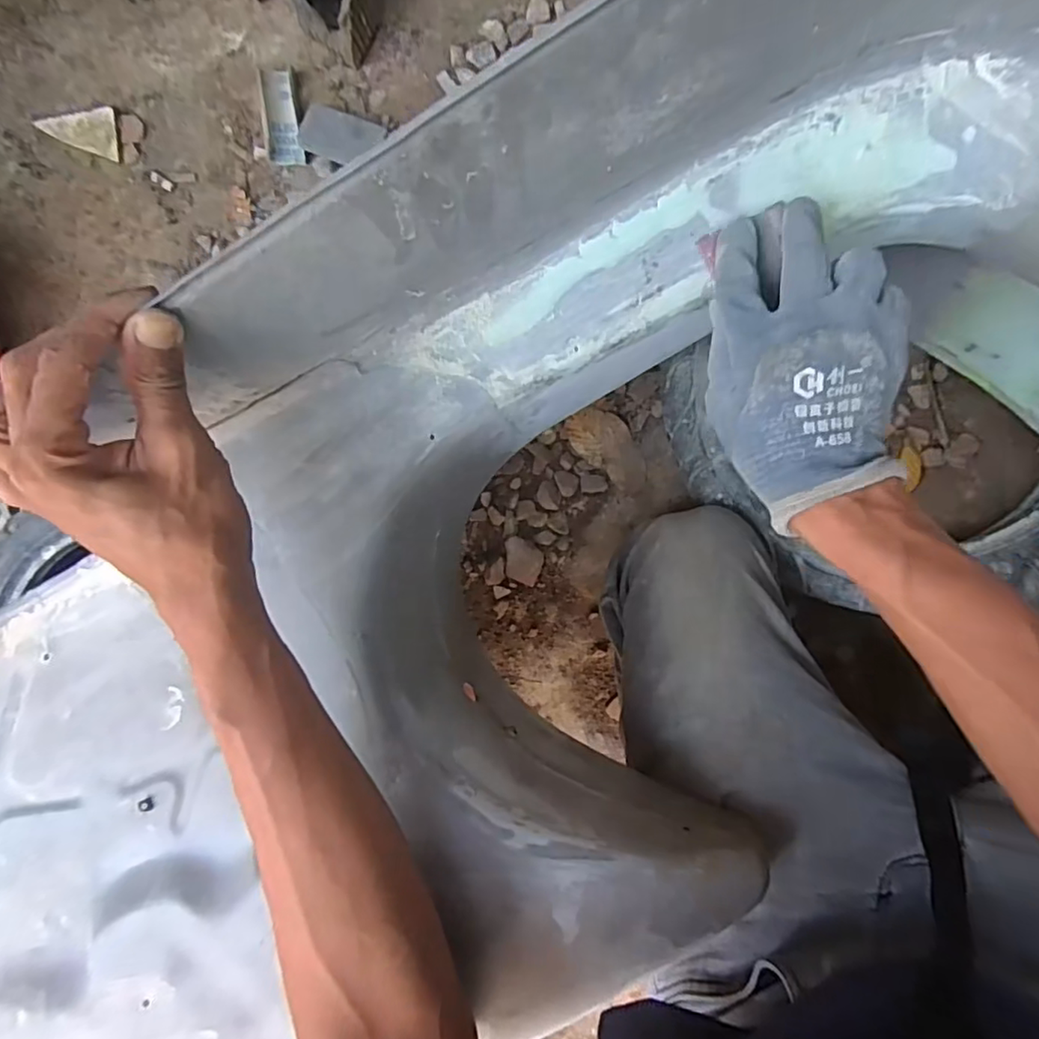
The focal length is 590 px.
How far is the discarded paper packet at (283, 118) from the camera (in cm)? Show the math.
Opposite edges: (273, 69), (288, 166)
True size ≈ 12.2 cm
Apparent size = sqrt((288 - 273)^2 + (166 - 69)^2) = 98 px
Distance from the camera = focal length * true size / apparent size = 590 * 12.2 / 98 = 73.4 cm
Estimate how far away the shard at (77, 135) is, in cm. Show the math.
Opposite edges: (32, 124), (118, 125)
True size ≈ 10.7 cm
Apparent size = sqrt((118 - 32)^2 + (125 - 124)^2) = 86 px
Distance from the camera = focal length * true size / apparent size = 590 * 10.7 / 86 = 73.4 cm
